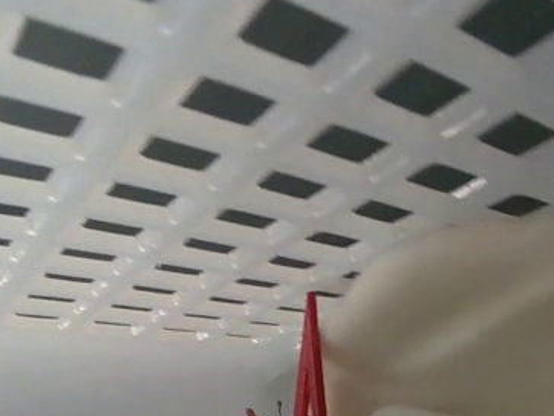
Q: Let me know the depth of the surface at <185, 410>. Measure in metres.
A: 0.139 metres
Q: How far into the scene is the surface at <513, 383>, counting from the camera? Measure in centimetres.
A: 8.3 centimetres
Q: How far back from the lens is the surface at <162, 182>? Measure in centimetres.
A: 6.9 centimetres
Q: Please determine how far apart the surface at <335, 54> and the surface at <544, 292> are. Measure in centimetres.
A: 5.0 centimetres
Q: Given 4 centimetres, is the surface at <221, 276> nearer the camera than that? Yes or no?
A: no
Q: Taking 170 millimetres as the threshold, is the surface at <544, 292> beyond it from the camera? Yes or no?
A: no
